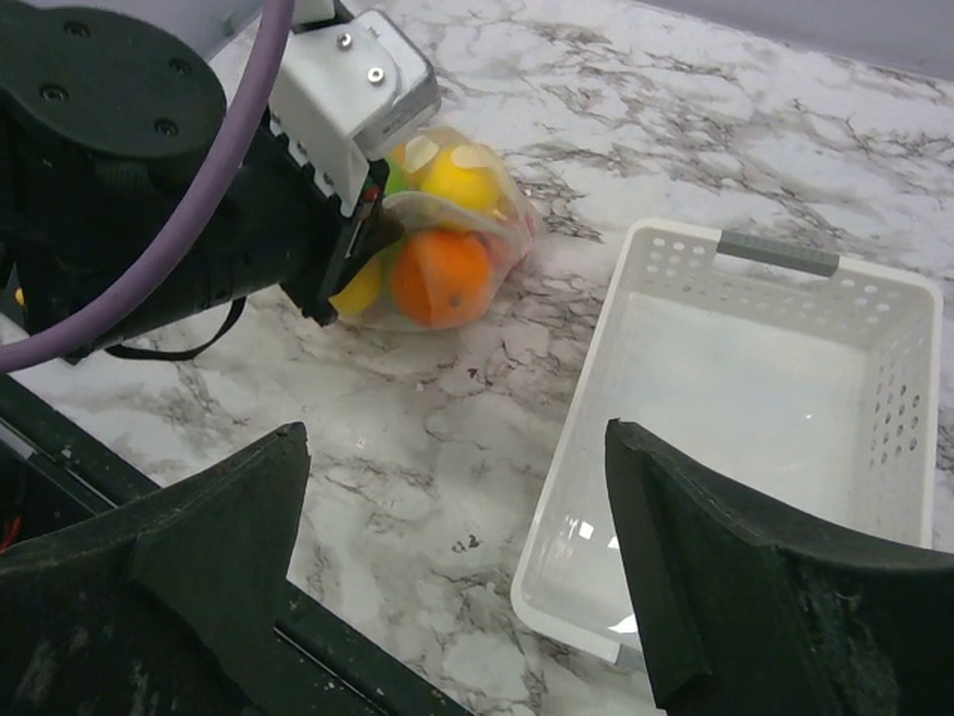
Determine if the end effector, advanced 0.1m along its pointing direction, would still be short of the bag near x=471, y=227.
Yep

